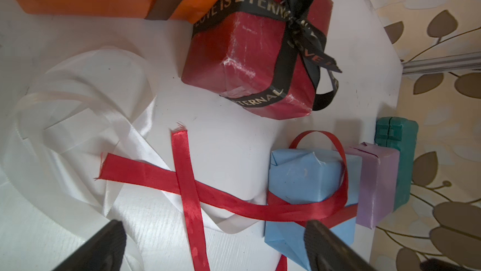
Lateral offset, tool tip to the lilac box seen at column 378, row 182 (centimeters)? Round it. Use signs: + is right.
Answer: +30
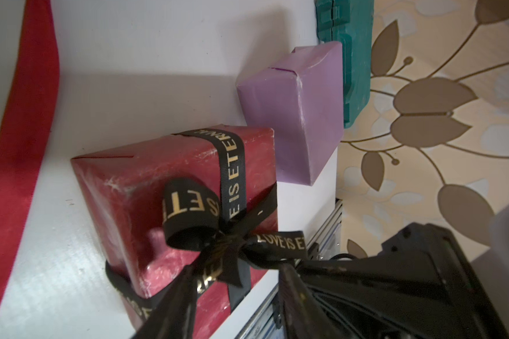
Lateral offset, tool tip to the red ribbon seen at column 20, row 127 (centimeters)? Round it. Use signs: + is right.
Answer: -13
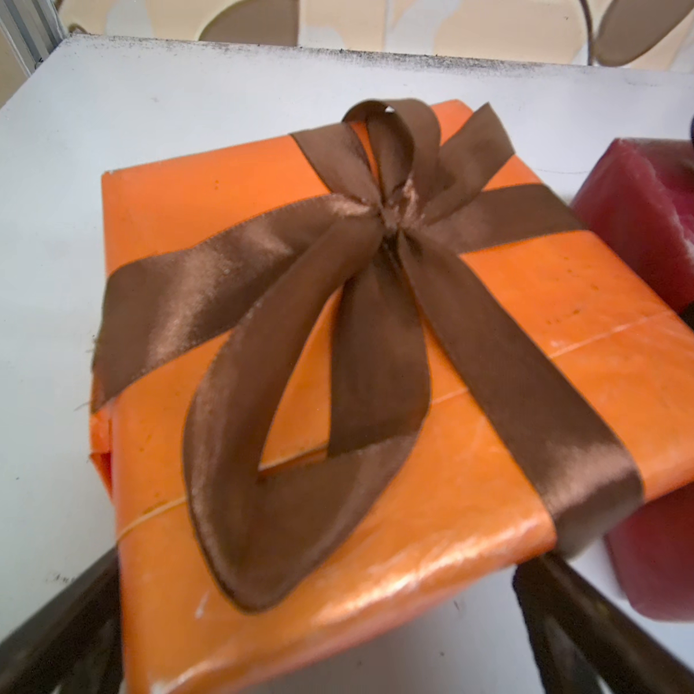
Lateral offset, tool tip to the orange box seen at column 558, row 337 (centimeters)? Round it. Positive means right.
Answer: +6
